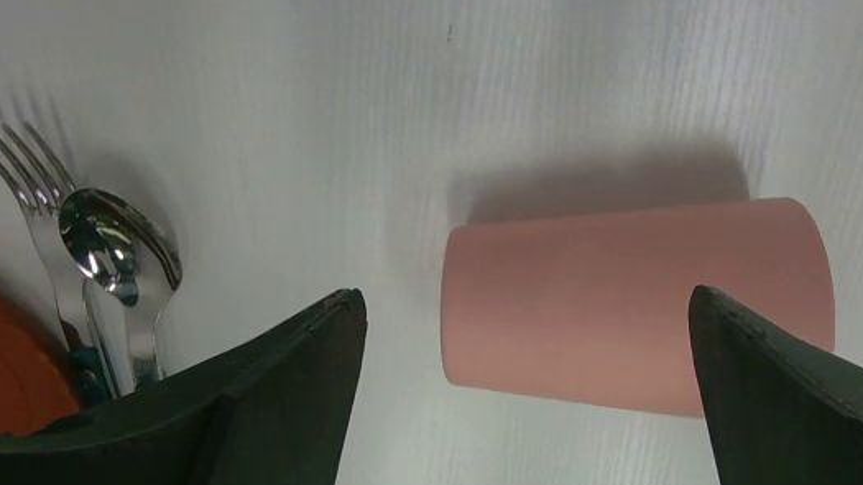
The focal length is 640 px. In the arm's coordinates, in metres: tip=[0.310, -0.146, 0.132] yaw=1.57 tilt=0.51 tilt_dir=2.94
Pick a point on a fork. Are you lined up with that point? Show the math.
Fork: pixel (40, 188)
Spot straight below the gripper: (497, 164)
Offset right in the picture: about -0.178 m
Offset up in the picture: about -0.003 m
Picture right, in the arm's axes = (cos(yaw), sin(yaw)) = (cos(1.57), sin(1.57)) = (0.001, 1.000)
Picture up, in the arm's axes = (-sin(yaw), cos(yaw)) = (-1.000, 0.001)
Move = offset right * picture right + offset up * picture up = -0.178 * (0.001, 1.000) + (-0.003) * (-1.000, 0.001) = (0.003, -0.178) m
Goal = tip + move = (0.310, -0.146) + (0.003, -0.178) = (0.313, -0.324) m
Length of the move = sqrt(0.003^2 + (-0.178)^2) = 0.178 m
Lined up (within 0.02 m)? 0.178 >= 0.02, so no
